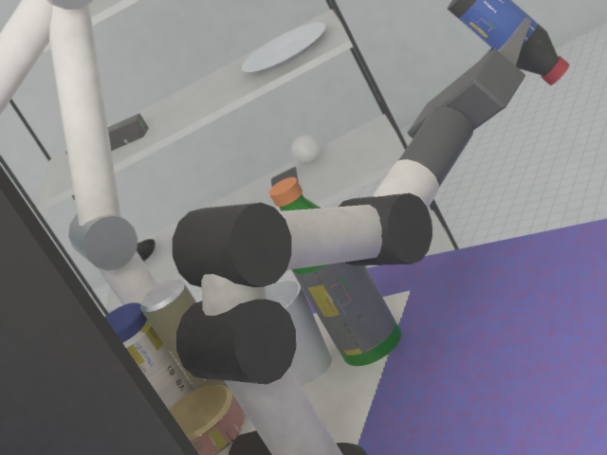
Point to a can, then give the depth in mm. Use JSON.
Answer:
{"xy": [209, 418], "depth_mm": 1068}

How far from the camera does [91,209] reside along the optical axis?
48.23 inches

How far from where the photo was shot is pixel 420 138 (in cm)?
103.8

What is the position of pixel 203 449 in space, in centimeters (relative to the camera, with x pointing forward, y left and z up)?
(106.5, 9.9, -22.1)

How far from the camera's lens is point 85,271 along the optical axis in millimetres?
4116

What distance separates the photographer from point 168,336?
1.12 metres

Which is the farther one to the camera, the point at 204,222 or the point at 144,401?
the point at 204,222

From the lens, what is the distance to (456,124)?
1.04 m

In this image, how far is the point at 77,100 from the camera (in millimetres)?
1193

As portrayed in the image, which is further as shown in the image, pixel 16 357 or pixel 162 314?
pixel 162 314

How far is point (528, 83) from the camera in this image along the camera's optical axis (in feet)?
12.53

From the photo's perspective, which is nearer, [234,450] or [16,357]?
[16,357]

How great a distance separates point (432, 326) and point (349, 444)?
0.672 feet

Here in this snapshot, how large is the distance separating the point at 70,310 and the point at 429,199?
51.5cm

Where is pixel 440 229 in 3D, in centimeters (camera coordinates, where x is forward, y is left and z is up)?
(256.1, -32.7, -0.6)

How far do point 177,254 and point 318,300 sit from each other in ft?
0.80

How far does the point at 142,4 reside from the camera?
3744 mm

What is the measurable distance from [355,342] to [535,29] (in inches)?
14.86
